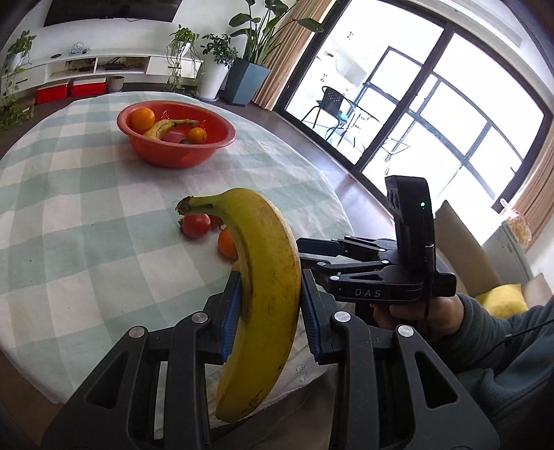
From the lens, pixel (x=140, y=251) is about 18.3 centimetres away.
The distance from the camera to pixel (x=407, y=208) comes out to 14.4 centimetres.
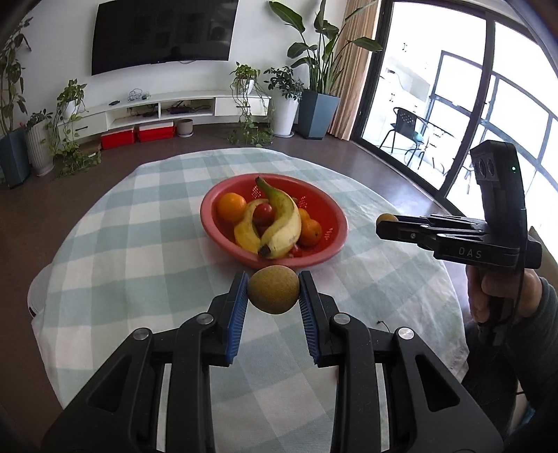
From the lens, pixel (x=91, y=283) is about 19.2 centimetres away.
The distance from the camera to pixel (x=434, y=343) comes out to 19.8 centimetres.
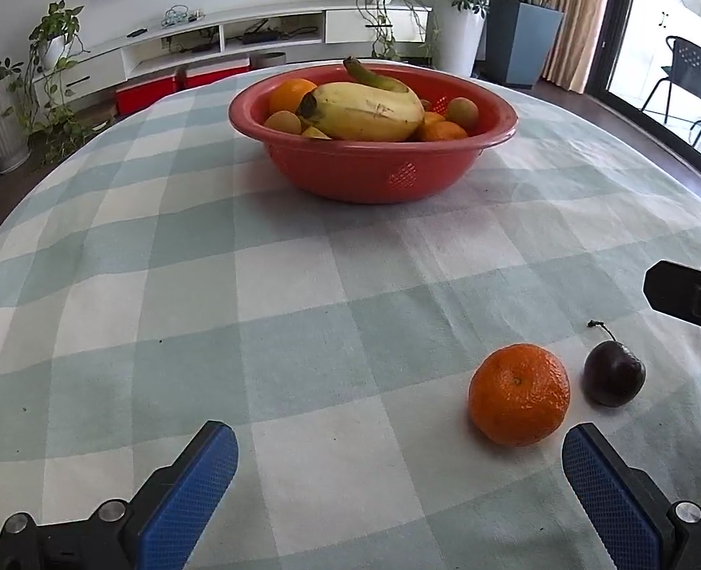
From the lens, pixel (x=87, y=174) is about 29.5 centimetres away.
The distance from the camera to pixel (x=527, y=230) comes out to 23.5 centimetres.
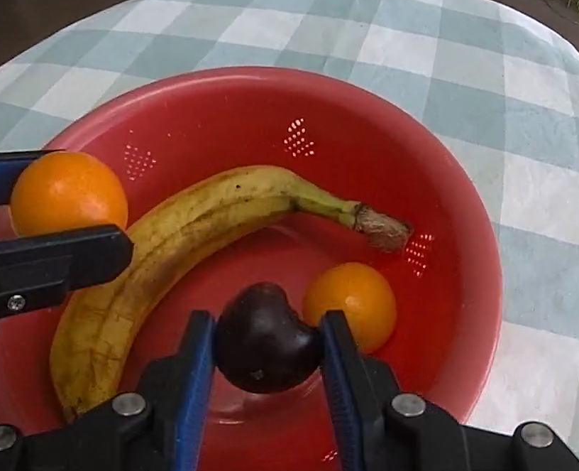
From the lens, pixel (x=437, y=38) is about 29.3 centimetres away.
The distance from the camera to pixel (x=97, y=18) comes out to 34.1 centimetres.
